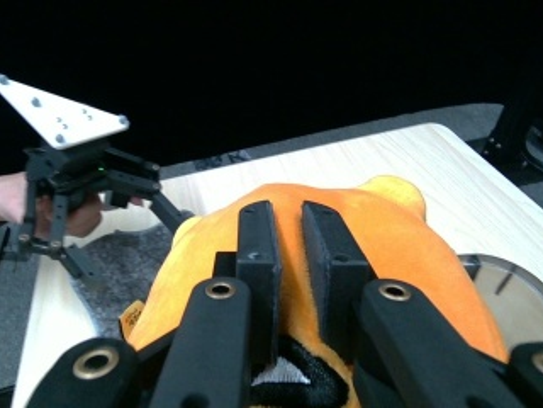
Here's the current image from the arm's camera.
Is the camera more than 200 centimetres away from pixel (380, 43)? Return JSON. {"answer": false}
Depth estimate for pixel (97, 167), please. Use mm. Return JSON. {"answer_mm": 324}
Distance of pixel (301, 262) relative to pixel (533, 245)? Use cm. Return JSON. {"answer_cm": 43.4}
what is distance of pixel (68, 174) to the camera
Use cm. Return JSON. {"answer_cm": 30.6}
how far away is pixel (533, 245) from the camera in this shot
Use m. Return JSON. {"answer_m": 0.426}
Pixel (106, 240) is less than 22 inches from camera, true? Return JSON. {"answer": true}
